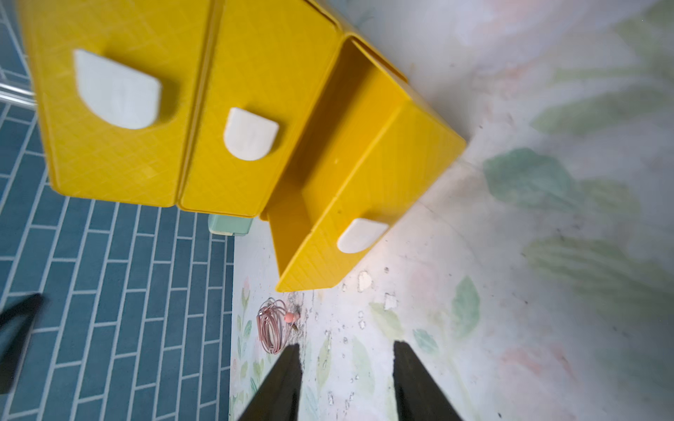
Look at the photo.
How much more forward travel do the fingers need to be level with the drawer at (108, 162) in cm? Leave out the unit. 10.2
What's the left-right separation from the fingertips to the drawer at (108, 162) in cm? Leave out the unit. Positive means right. -16.5
